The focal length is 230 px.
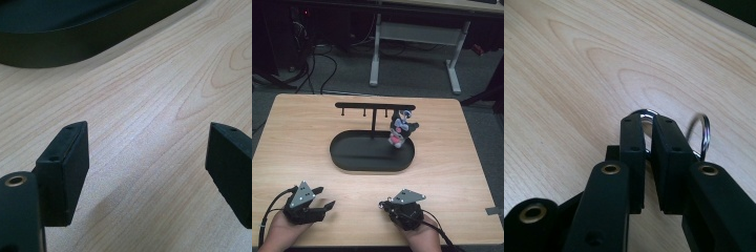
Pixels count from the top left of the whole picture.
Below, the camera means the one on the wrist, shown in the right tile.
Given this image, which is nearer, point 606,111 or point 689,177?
point 689,177

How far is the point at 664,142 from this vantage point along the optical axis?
8.1 centimetres

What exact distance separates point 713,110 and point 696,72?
0.093 ft

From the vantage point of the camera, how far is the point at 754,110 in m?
0.127

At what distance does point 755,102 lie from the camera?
0.426ft

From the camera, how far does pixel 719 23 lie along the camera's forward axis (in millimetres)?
162

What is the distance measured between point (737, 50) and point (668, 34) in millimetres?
47

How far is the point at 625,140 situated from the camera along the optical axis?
3.22 inches

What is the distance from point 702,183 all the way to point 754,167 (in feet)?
0.202

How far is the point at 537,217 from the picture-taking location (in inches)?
2.26

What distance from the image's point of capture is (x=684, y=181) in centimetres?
7.7

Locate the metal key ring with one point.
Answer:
(700, 136)

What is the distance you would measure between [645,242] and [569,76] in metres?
0.104

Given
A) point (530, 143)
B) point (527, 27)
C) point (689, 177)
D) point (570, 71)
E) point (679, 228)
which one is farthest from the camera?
point (527, 27)

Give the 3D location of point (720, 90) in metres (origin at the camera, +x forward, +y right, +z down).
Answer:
(0.134, 0.053, -0.021)

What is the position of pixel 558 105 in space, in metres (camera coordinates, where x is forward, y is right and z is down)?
(0.134, -0.042, -0.012)

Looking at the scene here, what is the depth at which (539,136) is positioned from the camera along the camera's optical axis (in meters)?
0.125

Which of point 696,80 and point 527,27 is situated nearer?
point 696,80
